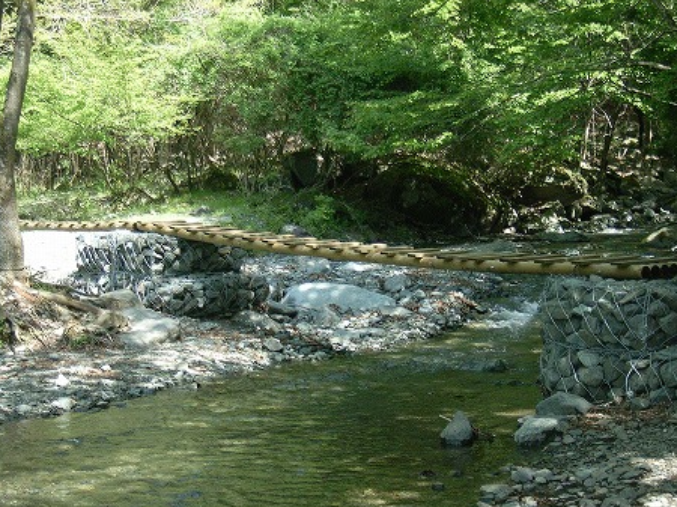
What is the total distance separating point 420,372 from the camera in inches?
328

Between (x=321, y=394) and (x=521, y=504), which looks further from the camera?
(x=321, y=394)

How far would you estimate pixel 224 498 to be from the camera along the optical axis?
202 inches

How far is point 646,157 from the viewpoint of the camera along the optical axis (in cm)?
2057

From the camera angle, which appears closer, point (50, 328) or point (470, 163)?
point (50, 328)

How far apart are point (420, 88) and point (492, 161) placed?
3023 mm

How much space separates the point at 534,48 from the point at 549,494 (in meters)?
6.45

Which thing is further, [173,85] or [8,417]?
[173,85]

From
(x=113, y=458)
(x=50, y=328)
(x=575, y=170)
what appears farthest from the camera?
(x=575, y=170)

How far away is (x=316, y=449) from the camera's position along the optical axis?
6086 millimetres

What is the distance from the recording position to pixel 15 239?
952 centimetres

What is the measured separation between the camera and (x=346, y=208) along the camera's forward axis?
16.2 metres

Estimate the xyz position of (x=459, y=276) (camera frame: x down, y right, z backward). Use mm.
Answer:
(337, 1805, -13407)

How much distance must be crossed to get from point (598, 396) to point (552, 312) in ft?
2.32

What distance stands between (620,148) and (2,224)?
621 inches

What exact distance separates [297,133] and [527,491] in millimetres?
12541

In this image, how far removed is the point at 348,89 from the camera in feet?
52.8

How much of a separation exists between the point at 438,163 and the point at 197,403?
38.1 ft

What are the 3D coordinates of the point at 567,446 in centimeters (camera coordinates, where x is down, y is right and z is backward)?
(121, 144, -568)

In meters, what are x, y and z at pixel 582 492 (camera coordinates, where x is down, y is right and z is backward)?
(1.28, 1.31, -4.83)

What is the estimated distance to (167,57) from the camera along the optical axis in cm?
1674

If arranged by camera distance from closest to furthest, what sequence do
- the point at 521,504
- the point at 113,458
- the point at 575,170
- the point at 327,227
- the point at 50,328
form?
the point at 521,504, the point at 113,458, the point at 50,328, the point at 327,227, the point at 575,170

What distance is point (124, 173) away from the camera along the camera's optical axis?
60.8 feet
